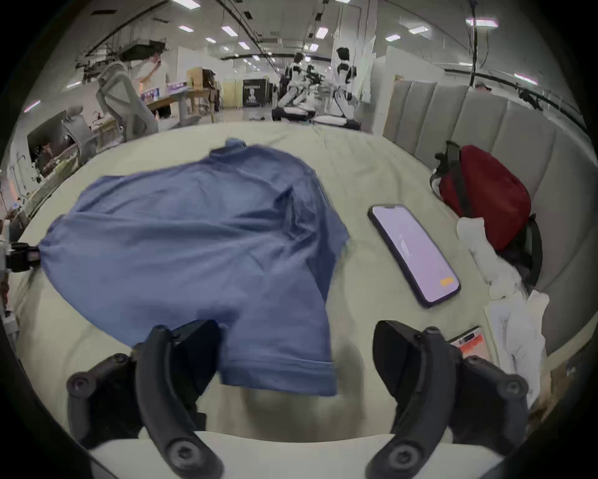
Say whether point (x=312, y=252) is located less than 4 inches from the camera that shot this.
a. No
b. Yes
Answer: a
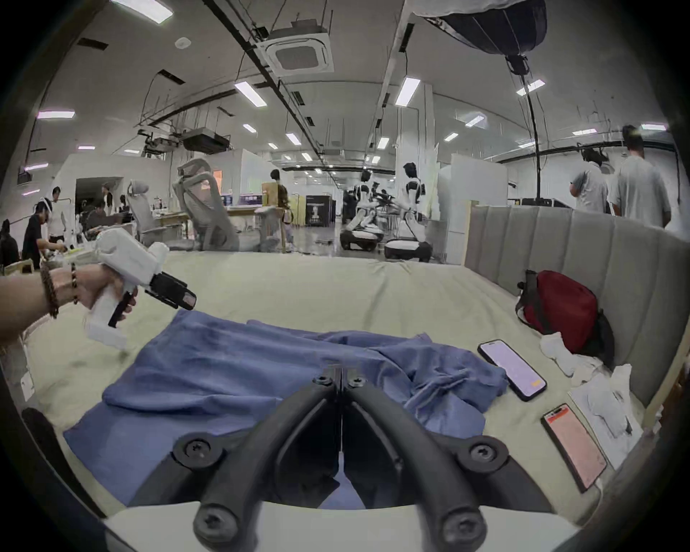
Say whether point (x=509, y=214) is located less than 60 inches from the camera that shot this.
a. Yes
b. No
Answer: a
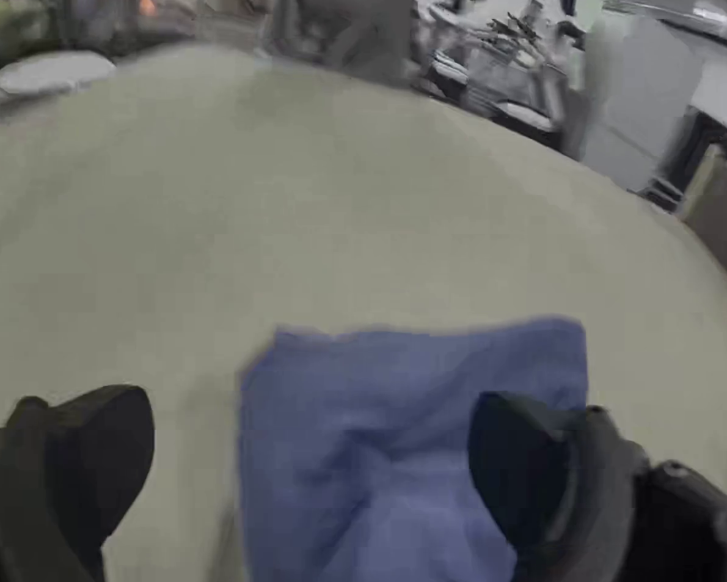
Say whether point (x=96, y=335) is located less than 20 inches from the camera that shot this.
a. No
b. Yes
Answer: b
